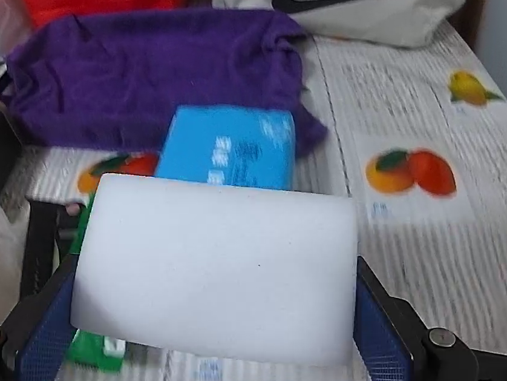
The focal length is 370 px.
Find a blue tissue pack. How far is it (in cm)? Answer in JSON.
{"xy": [235, 146], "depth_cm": 24.1}
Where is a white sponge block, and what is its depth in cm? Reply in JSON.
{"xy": [235, 272], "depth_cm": 10.0}
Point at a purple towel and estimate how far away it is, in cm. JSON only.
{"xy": [97, 81], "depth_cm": 40.7}
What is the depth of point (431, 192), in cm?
26.7
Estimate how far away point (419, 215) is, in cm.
25.5
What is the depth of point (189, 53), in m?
0.427
